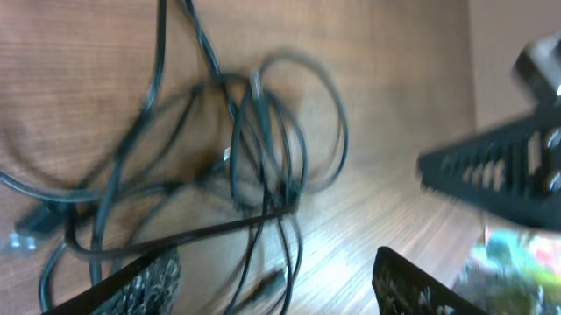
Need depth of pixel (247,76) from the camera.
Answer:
approximately 20.9 cm
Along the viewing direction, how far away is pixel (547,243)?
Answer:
approximately 189.5 cm
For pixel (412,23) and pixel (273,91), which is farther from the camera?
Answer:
pixel (412,23)
